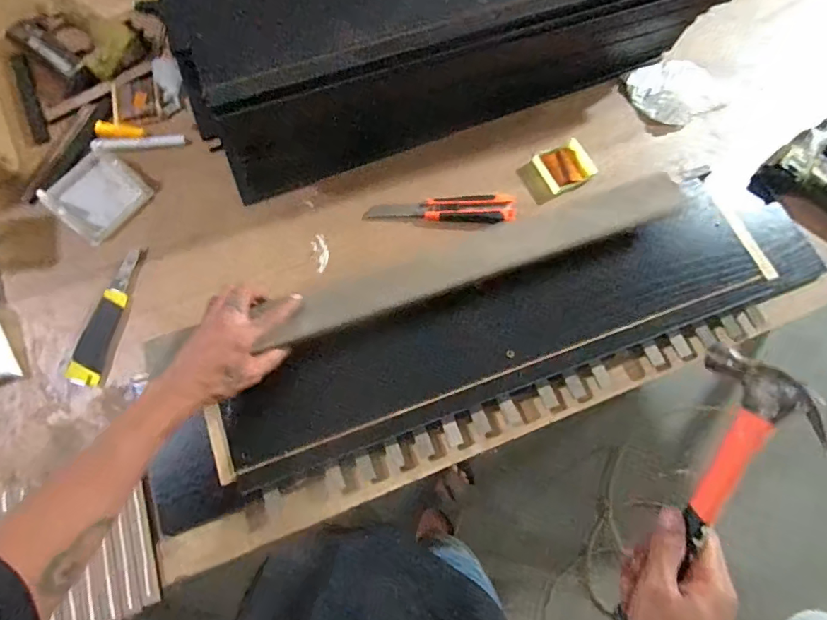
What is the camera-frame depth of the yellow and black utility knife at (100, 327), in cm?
62.6
